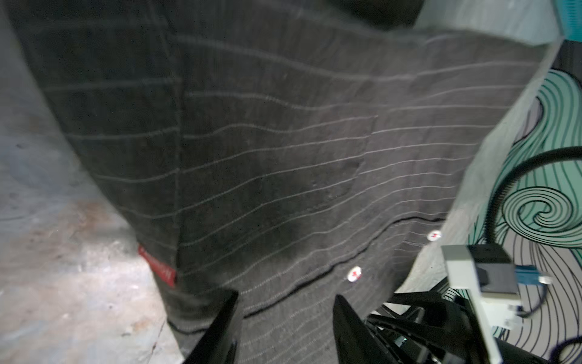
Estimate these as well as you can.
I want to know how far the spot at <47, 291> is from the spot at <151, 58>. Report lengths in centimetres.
The distance is about 9.7 centimetres.
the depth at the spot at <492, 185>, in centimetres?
Estimated at 47.6 centimetres.
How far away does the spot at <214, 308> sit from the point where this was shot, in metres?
The depth is 0.106 metres.
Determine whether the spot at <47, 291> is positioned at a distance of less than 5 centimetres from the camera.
Nope
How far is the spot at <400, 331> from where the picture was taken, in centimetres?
I'd say 21.2 centimetres.
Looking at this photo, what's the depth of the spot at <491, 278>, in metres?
Estimated at 0.168 metres.
